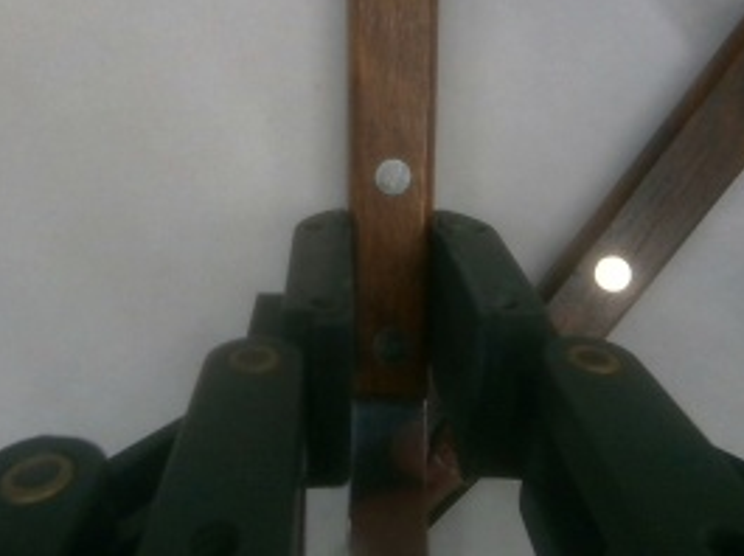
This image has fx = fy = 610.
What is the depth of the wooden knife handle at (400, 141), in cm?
8.7
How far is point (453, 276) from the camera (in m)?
0.077
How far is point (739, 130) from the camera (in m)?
0.105
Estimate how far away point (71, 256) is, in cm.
11.8
